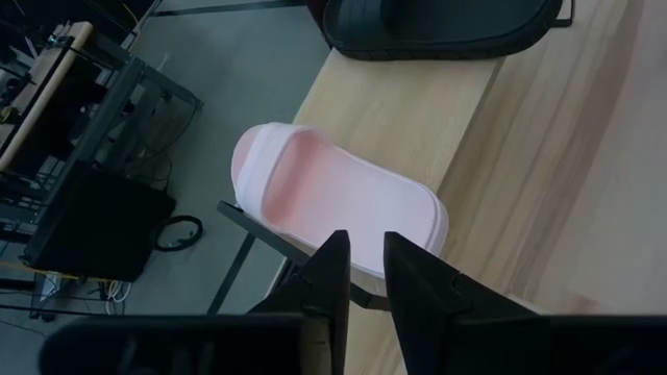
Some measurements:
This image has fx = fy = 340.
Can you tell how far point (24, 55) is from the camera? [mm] approximately 2197 millimetres
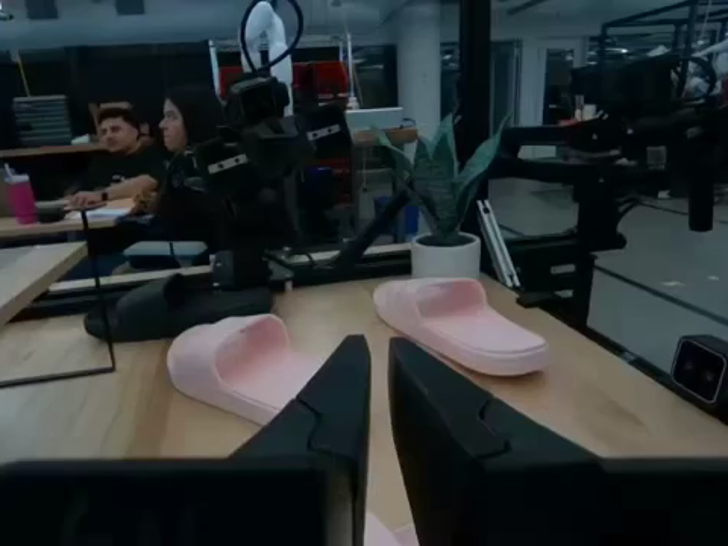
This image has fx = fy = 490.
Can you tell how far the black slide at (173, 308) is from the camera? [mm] approximately 637 millimetres
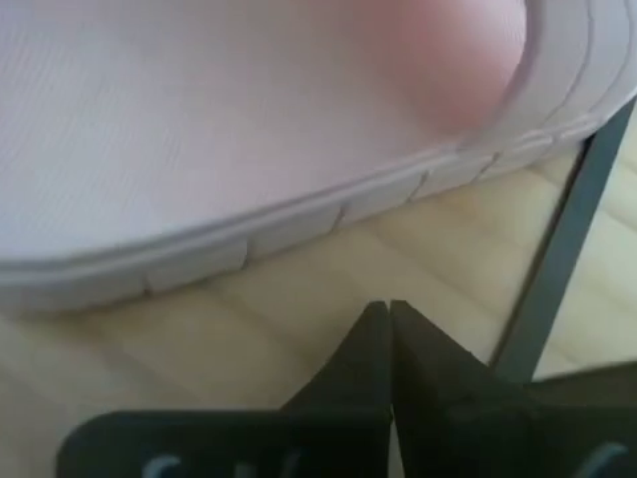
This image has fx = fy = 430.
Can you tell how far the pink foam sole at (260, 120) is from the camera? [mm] approximately 121 millimetres
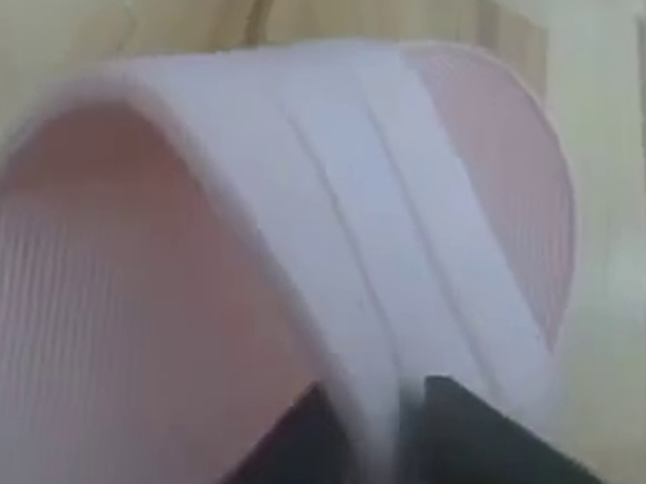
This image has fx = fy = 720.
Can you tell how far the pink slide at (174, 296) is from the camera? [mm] approximately 140 millimetres
